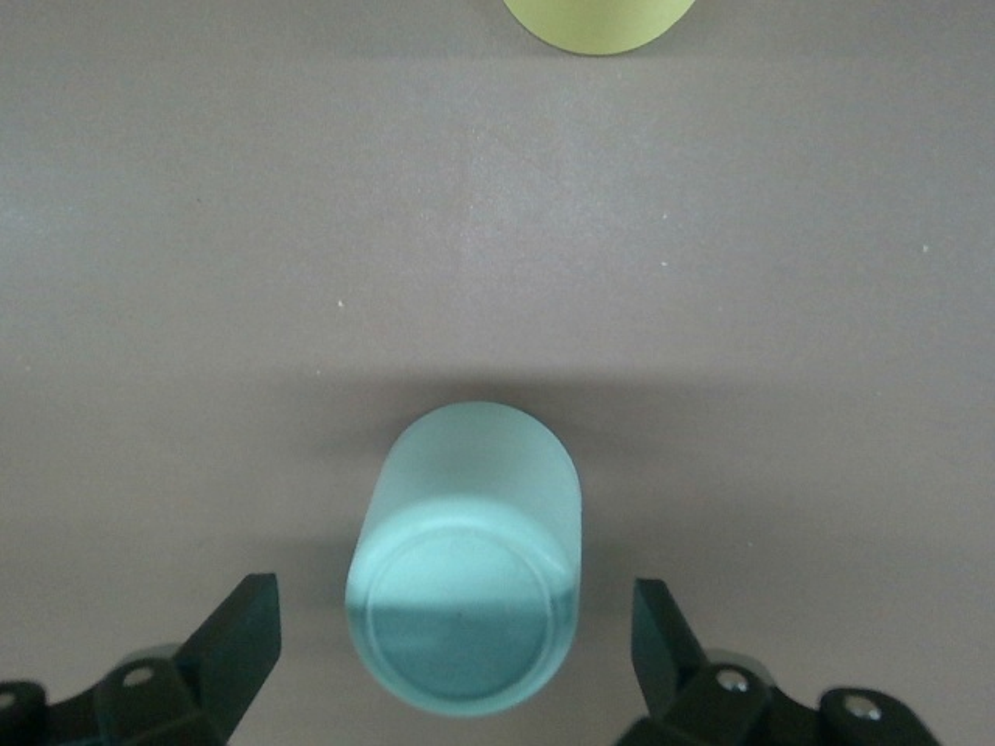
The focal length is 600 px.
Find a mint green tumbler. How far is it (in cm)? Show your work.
Position in the image: (464, 574)
Opposite edges: (354, 554), (578, 563)
Size in the image = √((578 − 354)² + (563 − 554)²) = 224 px
Real size ≈ 5.3 cm
Depth = focal length × real size / size in the image = 600 × 5.3 / 224 = 14.2 cm
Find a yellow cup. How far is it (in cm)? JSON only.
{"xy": [585, 27], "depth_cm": 18.9}
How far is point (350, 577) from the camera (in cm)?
14.1
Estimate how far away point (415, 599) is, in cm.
13.6
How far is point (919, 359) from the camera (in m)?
0.208
